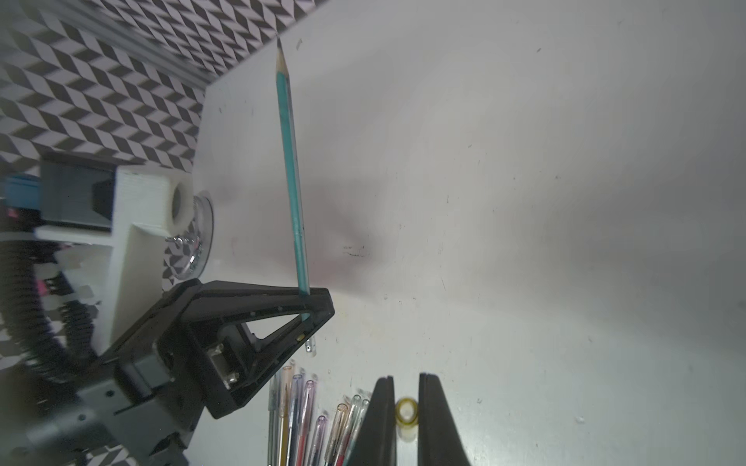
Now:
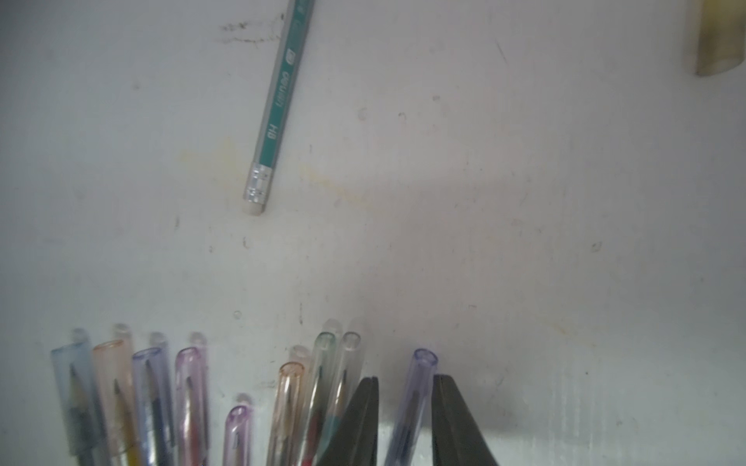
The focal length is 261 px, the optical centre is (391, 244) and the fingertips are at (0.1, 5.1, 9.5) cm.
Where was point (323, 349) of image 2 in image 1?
[355, 403]
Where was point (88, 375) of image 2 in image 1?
[279, 378]
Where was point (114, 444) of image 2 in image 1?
[281, 412]
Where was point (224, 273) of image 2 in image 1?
[328, 351]
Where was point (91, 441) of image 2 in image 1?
[274, 407]
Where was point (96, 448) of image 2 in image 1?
[275, 410]
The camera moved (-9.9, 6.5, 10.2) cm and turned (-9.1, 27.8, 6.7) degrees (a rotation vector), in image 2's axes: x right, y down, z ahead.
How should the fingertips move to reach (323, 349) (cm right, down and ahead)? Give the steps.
In image 1: (355, 403)
Lens distortion: small
With the camera's turn undone = (355, 403) rotated by (9.1, -27.8, -6.7) degrees = (235, 384)
Disparity in x = 235 - 323 = -88 px
Pixels from centre = 235 - 391 = -156 px
Depth = (focal length · move right - pixels from centre · move ahead) / disparity = (261 · (-9.9) - (-156) · 10.2) / (-88) = (-2583.9 - (-1591.2)) / (-88) = -992.7 / (-88) = 11.3 cm
Right of the camera ≈ -3.0 cm
Down from the camera ≈ 4.2 cm
From the fingertips = (right, down, depth) - fingertips = (-3.0, 4.2, 11.3) - (0.1, 5.1, 9.5) = (-3.1, -0.9, 1.8) cm
Between the fingers? no
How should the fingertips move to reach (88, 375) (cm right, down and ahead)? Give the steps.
In image 1: (279, 378)
Lens distortion: small, but non-square pixels can throw off triangulation
Depth ≈ 12.6 cm
Right of the camera ≈ -14.8 cm
Down from the camera ≈ 5.9 cm
From the fingertips = (right, down, depth) - fingertips = (-14.8, 5.9, 12.6) - (0.1, 5.1, 9.5) = (-14.9, 0.8, 3.1) cm
Between the fingers? no
